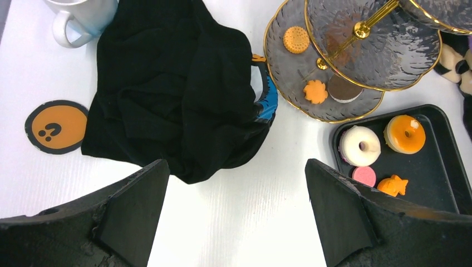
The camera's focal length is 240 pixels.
If the robot picked up the black cloth at (174, 111), which horizontal direction would it need to carry it to reach the black tray at (431, 168)?
1: left
2: right
2
In the image, to move the black cloth at (174, 111) to the black tray at (431, 168), is the direction down or up?
1: down
2: up
1
In the photo, is the white donut right or left of the black tray at (431, 168)?
1: left
2: right
1
is the white donut less than 5 inches across
1: No
2: Yes
2
